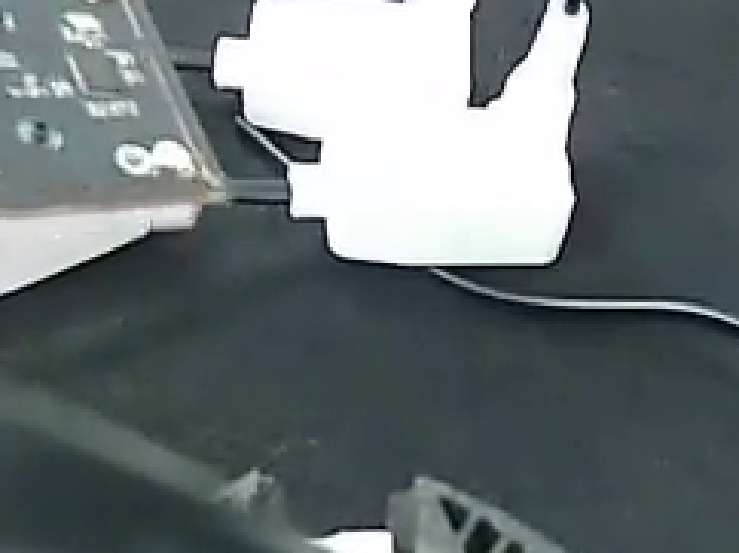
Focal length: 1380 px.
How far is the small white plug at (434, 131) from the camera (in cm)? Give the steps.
Real span: about 4.9 cm
Endpoints: (331, 131), (569, 131)
Apparent span = 569 - 331 = 238 px
Distance = focal length * real span / apparent span = 1380 * 4.9 / 238 = 28.4 cm
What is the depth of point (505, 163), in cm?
27.5
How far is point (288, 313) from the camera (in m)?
0.278
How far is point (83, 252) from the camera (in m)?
0.279
